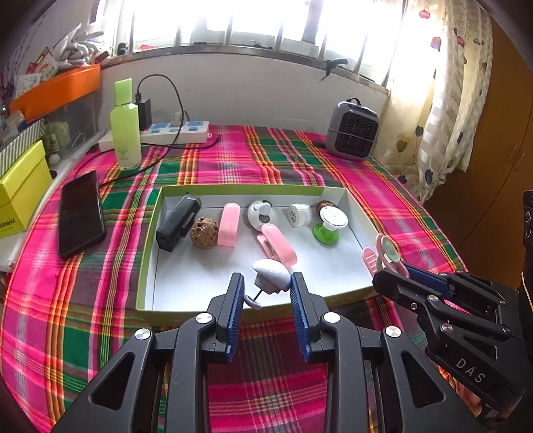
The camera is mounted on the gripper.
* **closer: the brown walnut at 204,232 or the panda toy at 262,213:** The brown walnut
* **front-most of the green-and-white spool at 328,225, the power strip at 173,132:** The green-and-white spool
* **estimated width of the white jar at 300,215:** 1.1 inches
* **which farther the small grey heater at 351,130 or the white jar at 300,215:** The small grey heater
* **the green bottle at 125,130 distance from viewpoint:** 9.3 inches
